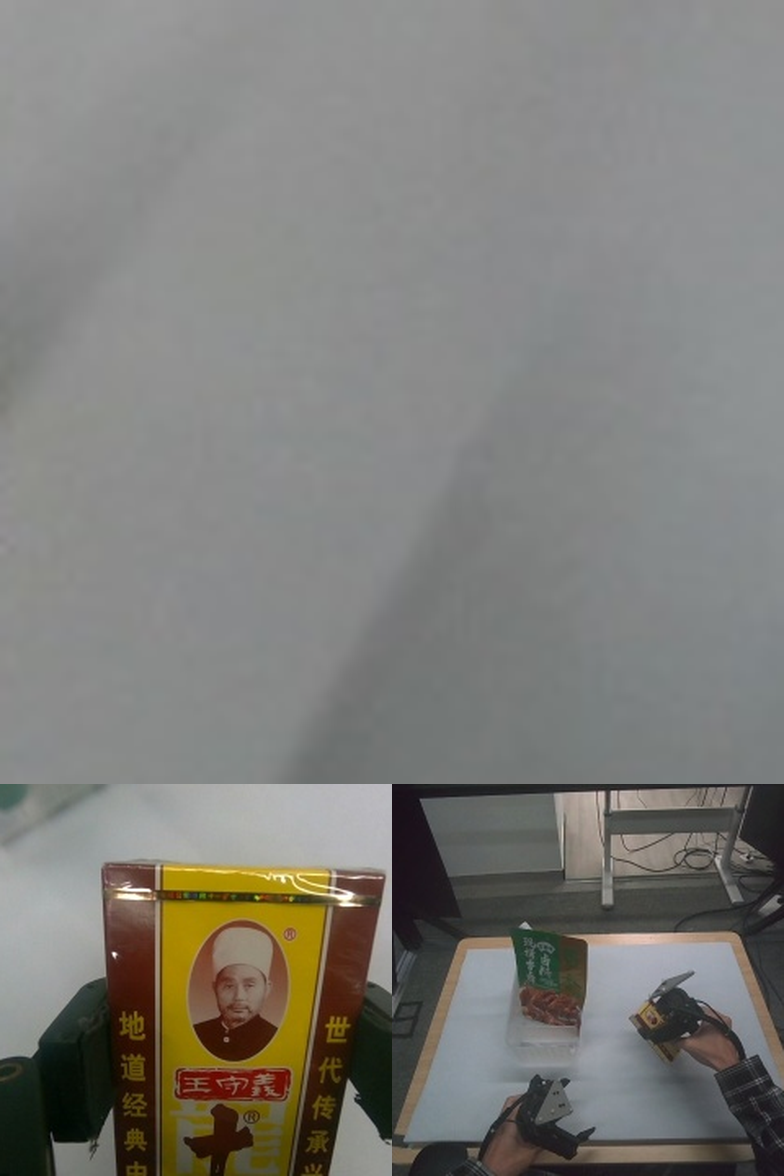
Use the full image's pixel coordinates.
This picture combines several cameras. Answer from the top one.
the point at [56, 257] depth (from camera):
16.1 cm
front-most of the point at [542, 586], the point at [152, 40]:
the point at [542, 586]
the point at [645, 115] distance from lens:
15.3 cm
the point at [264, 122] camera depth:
16.2 cm
